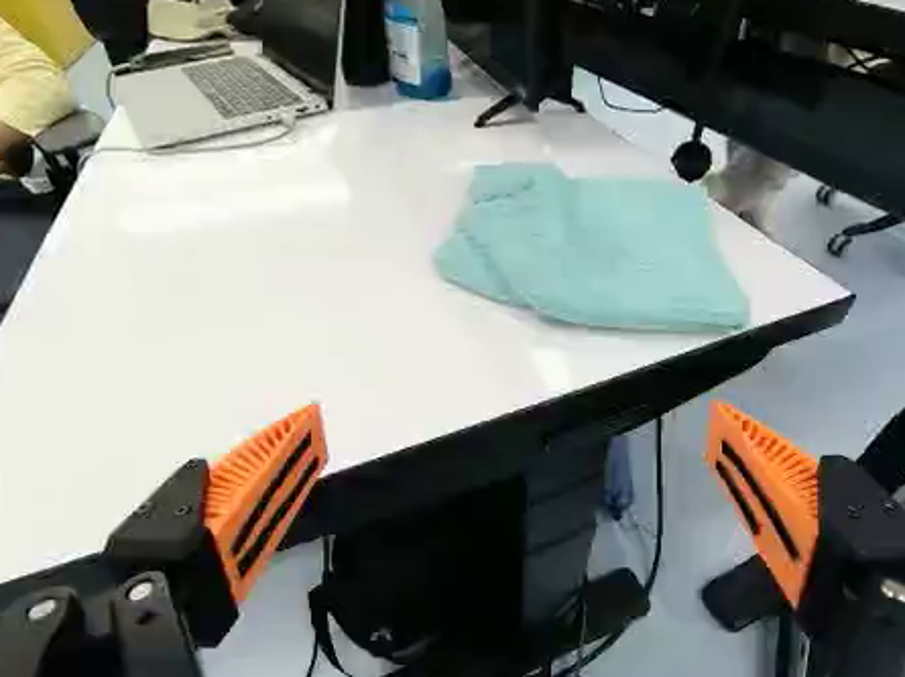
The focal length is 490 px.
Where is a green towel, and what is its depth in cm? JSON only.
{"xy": [582, 251], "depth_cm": 38.1}
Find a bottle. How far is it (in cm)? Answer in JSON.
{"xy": [415, 15], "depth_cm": 62.9}
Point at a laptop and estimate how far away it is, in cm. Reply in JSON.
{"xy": [208, 98], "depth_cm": 66.5}
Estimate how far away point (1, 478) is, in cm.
24.1
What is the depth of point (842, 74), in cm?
45.7
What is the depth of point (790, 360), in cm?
137.7
